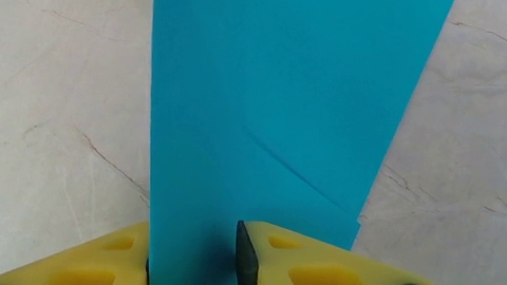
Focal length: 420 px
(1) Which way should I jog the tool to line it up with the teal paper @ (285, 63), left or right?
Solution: Right.
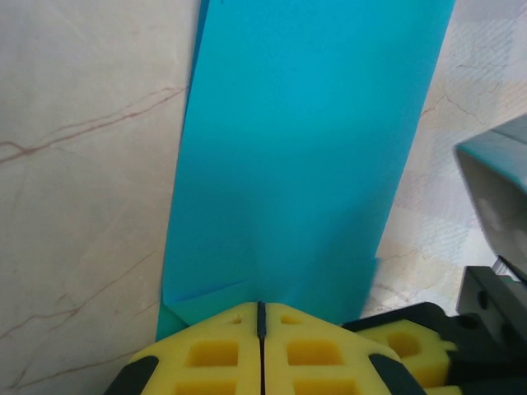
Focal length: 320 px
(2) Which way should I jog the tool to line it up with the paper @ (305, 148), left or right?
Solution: Right.
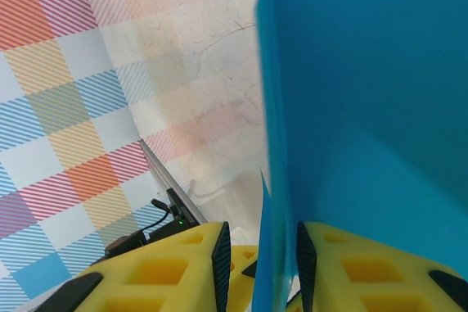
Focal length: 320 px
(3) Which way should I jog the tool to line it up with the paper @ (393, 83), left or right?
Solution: Right.
